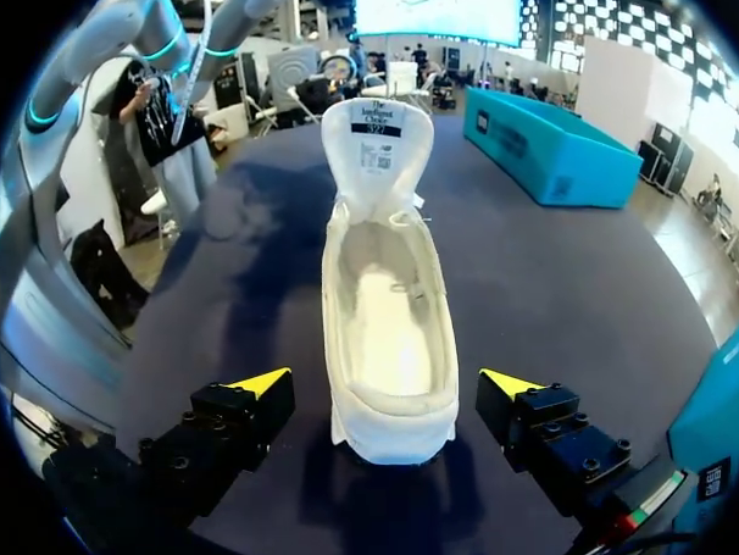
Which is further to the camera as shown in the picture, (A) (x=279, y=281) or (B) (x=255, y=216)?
(B) (x=255, y=216)

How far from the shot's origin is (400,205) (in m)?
0.18

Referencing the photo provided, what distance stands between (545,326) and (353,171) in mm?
234

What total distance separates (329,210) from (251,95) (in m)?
4.47

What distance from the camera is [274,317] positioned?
0.25 metres

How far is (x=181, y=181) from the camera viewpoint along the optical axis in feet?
3.29

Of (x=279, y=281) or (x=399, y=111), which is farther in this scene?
(x=279, y=281)

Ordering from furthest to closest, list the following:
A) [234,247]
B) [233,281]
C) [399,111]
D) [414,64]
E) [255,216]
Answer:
[414,64] > [255,216] > [234,247] > [233,281] > [399,111]

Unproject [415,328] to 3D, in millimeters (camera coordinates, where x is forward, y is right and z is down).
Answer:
(206, 37, 42)

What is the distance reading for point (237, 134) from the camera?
10.724 ft

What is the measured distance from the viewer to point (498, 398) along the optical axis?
0.265 ft

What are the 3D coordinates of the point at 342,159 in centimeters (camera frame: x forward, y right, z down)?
(16.6, -2.0, -8.3)

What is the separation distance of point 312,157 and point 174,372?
1.610 ft

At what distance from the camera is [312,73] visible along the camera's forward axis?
6.985 feet

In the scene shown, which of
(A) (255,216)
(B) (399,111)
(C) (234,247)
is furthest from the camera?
(A) (255,216)

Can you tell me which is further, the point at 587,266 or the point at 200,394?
the point at 587,266

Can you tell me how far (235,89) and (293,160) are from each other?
4194mm

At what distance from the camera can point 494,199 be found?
0.36 m

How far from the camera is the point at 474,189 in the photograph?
0.39 m

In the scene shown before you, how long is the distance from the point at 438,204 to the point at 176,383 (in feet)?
1.35

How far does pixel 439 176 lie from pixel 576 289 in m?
0.30

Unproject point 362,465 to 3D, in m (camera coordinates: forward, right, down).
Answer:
(0.156, -0.008, 0.141)

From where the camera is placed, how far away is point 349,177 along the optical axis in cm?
17.8
